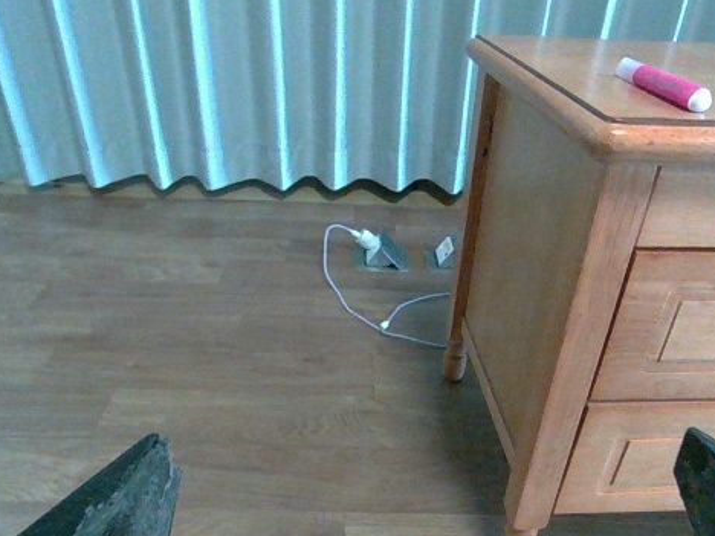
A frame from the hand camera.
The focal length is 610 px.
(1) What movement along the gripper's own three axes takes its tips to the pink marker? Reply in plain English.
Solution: The fingertips will meet the pink marker after a gripper-frame move of 21.5 centimetres to the right, 0.7 centimetres up and 37.5 centimetres forward.
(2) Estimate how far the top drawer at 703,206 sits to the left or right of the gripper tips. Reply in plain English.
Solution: Lining my fingers up with the top drawer at 703,206 takes a sideways move of 23.6 centimetres to the right.
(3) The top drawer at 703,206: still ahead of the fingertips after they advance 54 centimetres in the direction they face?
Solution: No
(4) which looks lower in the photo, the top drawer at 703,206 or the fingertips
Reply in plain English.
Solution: The fingertips are lower in the photo.
